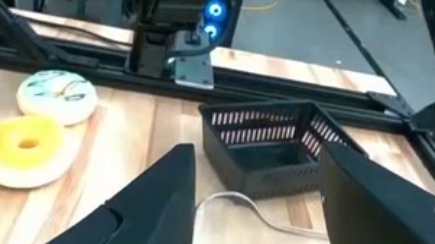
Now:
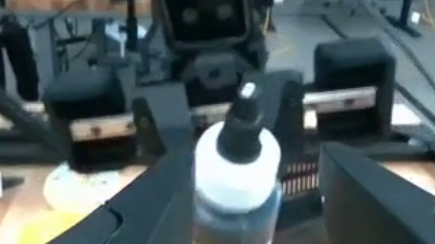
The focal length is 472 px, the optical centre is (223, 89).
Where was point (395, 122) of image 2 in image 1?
[373, 91]
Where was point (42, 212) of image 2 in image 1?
[13, 115]
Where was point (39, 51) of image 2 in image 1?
out of view
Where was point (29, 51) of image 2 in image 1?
out of view
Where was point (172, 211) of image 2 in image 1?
on the gripper
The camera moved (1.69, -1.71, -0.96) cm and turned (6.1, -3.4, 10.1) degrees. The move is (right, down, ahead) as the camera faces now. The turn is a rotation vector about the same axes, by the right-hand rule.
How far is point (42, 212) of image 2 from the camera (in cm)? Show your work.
Same point in image 1: (13, 115)
Lens distortion: small
Corrected for the turn = (13, 115) rotated by (-6.1, 3.4, -10.1) degrees = (55, 198)
Shift in y = 198 - 212 = -14 px
Pixels from centre = 198 - 89 = 109 px
Depth = (focal length * move down - pixels from centre * move ahead) / shift = (472 * (-1.71) - 109 * (-0.96)) / (-14) = (-807.12 - (-104.64)) / (-14) = -702.48 / (-14) = 50.2 cm
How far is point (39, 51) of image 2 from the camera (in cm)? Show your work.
Same point in image 1: out of view, so can't triangulate
Depth by eye ≈ 161.9 cm
